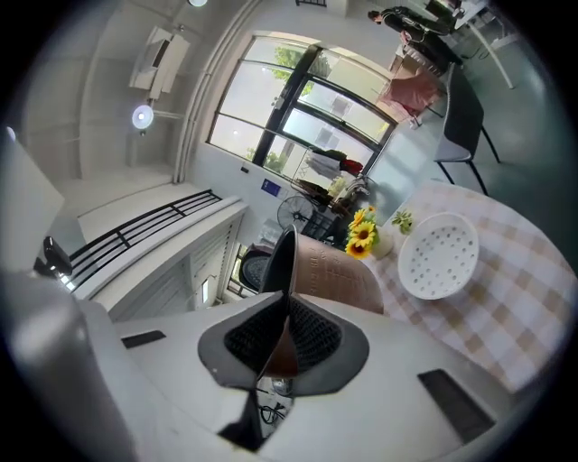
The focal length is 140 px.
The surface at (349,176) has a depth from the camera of 2.94 m.
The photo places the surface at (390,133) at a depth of 2.32 m.
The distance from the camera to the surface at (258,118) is 2.83 m.
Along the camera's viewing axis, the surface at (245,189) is 3.44 m out.
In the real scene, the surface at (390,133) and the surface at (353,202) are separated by 1.93 m, point to point.
